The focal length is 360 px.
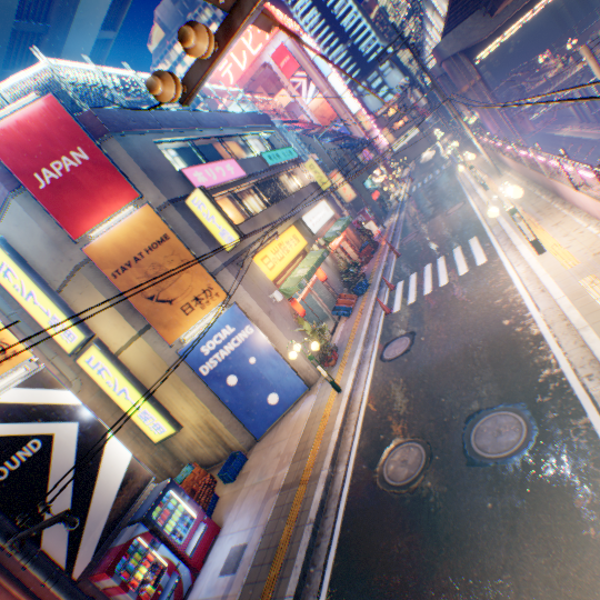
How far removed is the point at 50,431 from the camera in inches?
355

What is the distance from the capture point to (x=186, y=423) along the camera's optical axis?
45.0 ft

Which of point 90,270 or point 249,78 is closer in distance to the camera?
point 90,270

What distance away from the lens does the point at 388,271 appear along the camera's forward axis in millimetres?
20328

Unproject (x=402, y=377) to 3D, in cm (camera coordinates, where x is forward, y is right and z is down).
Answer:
(1059, 302, 223)

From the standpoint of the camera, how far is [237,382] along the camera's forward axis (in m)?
13.0

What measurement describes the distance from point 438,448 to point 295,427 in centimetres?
573

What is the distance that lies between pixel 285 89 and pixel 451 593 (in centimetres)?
6178

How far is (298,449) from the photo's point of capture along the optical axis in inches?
430

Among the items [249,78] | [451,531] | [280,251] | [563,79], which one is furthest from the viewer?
[249,78]

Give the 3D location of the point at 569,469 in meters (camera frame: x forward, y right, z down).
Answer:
(5.48, 4.04, 2.52)

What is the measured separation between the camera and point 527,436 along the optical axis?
20.9ft

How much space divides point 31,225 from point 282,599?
1266 centimetres

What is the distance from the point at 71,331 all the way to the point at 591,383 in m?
14.9

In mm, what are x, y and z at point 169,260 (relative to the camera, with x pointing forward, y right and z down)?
(12476, -4603, -1429)

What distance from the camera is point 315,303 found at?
20524 millimetres

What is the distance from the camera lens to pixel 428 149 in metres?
72.3

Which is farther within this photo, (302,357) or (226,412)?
(302,357)

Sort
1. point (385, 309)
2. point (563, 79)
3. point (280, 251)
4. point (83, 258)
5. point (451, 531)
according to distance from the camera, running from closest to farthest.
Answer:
point (451, 531), point (83, 258), point (385, 309), point (280, 251), point (563, 79)

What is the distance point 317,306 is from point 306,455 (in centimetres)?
1098

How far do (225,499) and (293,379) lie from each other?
444 centimetres

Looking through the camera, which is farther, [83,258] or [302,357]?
[302,357]

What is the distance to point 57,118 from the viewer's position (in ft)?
37.9
